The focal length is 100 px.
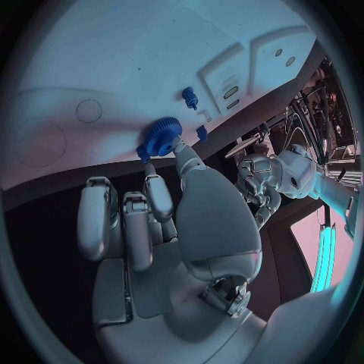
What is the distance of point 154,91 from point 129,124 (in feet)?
0.142

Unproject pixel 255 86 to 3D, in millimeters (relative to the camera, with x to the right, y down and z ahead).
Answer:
(124, -125, 112)

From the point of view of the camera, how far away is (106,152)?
4.78 inches

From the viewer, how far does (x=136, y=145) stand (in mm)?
149

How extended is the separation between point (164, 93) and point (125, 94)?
39 mm

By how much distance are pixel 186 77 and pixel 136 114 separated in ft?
0.200

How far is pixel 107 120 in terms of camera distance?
79 millimetres

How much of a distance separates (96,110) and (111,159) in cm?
9.6

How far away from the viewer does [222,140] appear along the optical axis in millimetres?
405

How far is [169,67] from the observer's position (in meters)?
0.065

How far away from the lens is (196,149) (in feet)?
1.136

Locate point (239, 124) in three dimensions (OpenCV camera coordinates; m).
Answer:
(0.208, -0.160, 0.294)

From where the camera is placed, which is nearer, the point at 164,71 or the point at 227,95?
the point at 164,71

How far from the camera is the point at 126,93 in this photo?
68mm

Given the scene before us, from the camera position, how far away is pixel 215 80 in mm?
88

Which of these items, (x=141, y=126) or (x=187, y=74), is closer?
(x=187, y=74)

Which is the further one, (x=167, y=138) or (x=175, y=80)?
(x=167, y=138)
